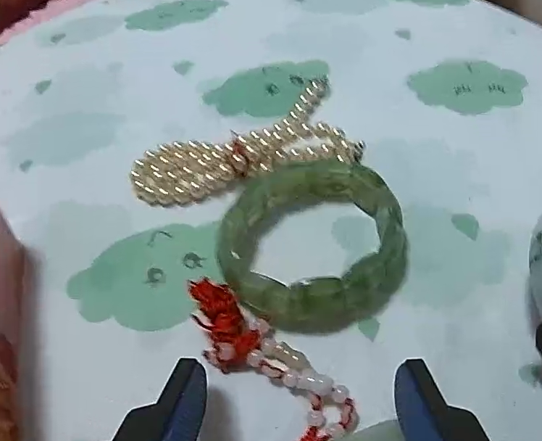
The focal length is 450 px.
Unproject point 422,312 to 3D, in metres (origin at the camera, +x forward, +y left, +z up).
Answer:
(0.138, -0.049, -0.030)

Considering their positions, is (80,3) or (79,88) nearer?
(79,88)

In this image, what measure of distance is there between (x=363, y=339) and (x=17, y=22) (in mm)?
887

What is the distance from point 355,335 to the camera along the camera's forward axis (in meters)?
0.135

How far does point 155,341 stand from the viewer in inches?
5.41

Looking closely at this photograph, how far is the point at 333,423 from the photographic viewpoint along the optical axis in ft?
0.382

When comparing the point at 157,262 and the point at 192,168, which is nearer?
the point at 157,262

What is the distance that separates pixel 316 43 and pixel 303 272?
15.4 cm

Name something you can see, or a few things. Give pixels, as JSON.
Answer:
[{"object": "pearl strand", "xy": [235, 165]}, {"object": "green bracelet", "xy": [314, 247]}, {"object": "beaded cord", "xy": [294, 378]}]

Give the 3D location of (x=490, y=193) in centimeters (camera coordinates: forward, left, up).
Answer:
(16.9, -9.1, 1.2)

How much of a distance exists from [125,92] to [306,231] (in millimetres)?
135

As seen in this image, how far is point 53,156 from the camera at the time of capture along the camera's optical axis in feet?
0.660

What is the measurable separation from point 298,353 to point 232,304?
0.025m

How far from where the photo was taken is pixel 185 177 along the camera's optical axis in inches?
7.10

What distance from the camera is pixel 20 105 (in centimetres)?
23.0

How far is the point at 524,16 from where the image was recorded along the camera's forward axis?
4.710 ft

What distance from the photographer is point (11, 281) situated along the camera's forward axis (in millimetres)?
146

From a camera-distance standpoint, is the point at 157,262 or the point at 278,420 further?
the point at 157,262
